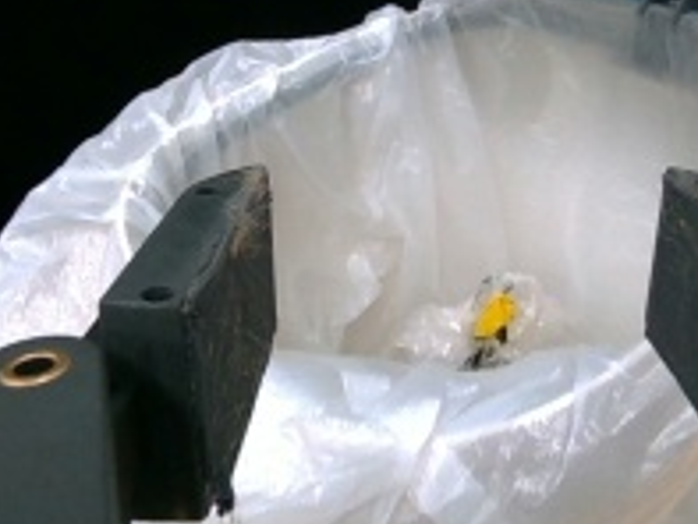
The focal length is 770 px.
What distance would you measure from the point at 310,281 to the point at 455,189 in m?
0.075

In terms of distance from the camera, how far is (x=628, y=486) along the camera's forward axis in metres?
0.158

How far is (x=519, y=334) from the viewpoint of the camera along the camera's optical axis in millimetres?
326

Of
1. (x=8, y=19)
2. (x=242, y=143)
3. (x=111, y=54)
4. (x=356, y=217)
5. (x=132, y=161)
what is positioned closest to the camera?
(x=132, y=161)

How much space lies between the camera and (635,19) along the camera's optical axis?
274mm

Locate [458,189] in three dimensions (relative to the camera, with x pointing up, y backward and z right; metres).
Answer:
(0.032, -0.338, 0.049)

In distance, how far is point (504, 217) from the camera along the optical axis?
1.127ft

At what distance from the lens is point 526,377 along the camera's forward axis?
16.8 cm

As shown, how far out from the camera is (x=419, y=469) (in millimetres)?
156

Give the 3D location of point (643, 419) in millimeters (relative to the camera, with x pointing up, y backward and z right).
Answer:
(-32, -158, 61)

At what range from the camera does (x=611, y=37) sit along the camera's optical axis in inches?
11.23

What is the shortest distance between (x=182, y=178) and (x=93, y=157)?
0.103ft

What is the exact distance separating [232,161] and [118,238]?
0.064m

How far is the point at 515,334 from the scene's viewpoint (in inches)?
12.83

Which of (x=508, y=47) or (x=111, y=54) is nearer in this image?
(x=508, y=47)

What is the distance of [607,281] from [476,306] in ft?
0.188

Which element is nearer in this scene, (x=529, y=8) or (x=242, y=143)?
(x=242, y=143)

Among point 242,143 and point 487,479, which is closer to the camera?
point 487,479

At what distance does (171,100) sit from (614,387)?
194 millimetres

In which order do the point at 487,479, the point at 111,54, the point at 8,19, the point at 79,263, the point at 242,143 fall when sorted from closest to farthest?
the point at 487,479
the point at 79,263
the point at 242,143
the point at 8,19
the point at 111,54

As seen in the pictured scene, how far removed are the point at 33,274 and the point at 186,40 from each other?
2.252 feet

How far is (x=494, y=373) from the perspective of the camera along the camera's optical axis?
17.2 cm

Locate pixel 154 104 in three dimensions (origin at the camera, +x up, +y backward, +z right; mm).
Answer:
(58, -284, -71)
